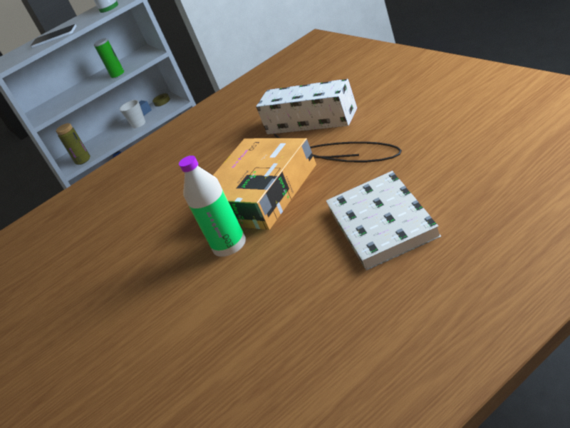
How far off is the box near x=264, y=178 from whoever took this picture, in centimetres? 128
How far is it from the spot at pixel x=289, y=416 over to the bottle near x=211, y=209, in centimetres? 41
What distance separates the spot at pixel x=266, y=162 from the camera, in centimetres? 132
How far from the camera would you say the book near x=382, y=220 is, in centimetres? 114
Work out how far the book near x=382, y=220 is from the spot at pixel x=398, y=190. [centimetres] 8
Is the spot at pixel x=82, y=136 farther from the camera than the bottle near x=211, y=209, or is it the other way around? spot at pixel x=82, y=136
